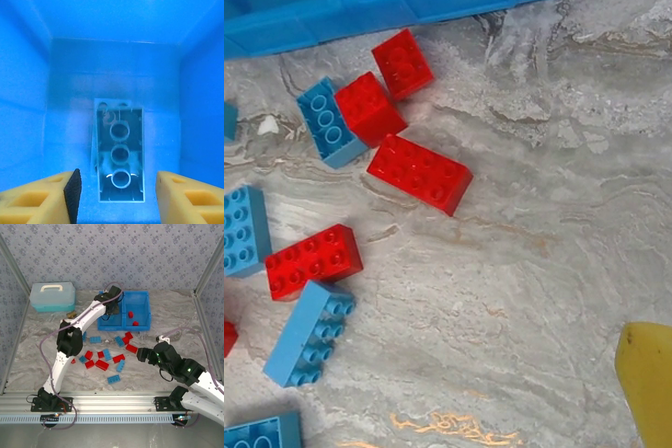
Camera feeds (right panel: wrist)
<question>Please tell me how long the red bricks at x=420, y=173 is.</question>
<answer>Around 6.6cm long.</answer>
<question>Tell me if the red bricks at x=420, y=173 would slide into a 1cm opening without touching the sides.</question>
<answer>No</answer>
<question>Estimate the camera's range to the red bricks at x=420, y=173.</question>
<answer>It's 27.7cm away.</answer>
